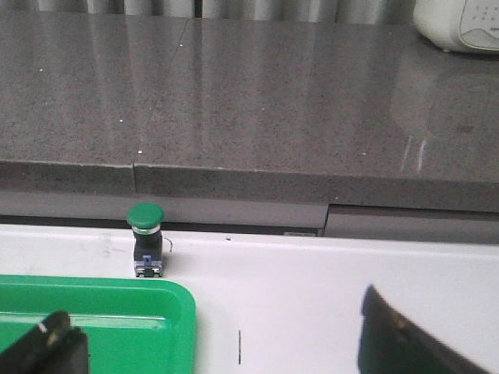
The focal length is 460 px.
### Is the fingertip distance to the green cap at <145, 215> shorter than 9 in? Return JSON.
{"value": false}

